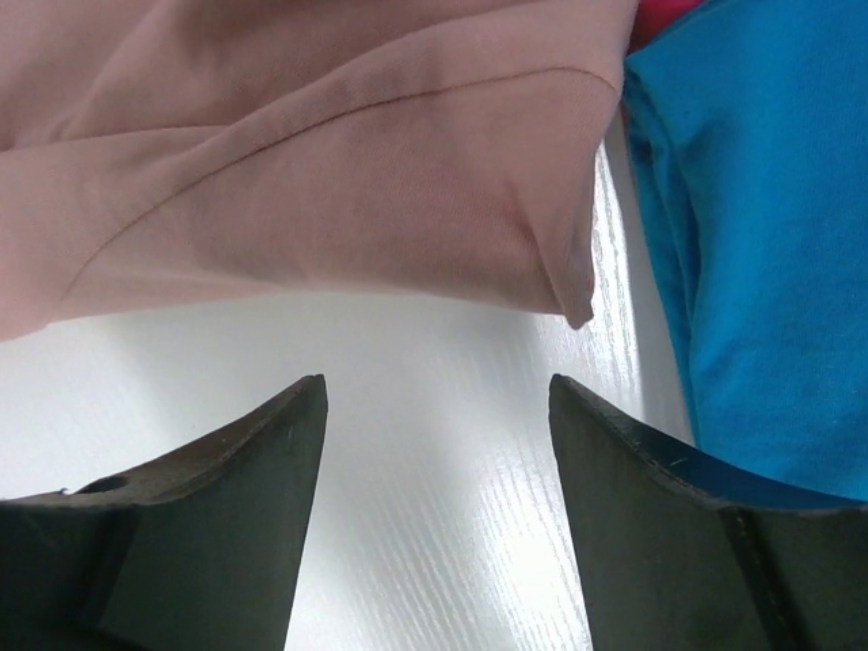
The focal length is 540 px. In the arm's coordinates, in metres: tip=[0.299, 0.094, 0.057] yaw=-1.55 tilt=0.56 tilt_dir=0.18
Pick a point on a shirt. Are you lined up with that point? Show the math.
Shirt: at (339, 176)
Spot straight below the gripper: (448, 331)
Offset right in the picture ≈ -0.025 m
Offset up in the picture ≈ 0.058 m
Picture right, in the arm's axes = (cos(yaw), sin(yaw)) = (cos(-1.55), sin(-1.55)) = (0.021, -1.000)
Picture up, in the arm's axes = (-sin(yaw), cos(yaw)) = (1.000, 0.021)
Move = offset right × picture right + offset up × picture up = -0.025 × (0.021, -1.000) + 0.058 × (1.000, 0.021) = (0.057, 0.026) m
Goal = tip + move = (0.299, 0.094) + (0.057, 0.026) = (0.356, 0.120) m
Distance to move = √(0.057² + 0.026²) = 0.063 m
Lined up (within 0.02 m)? 0.063 ≥ 0.02, so no
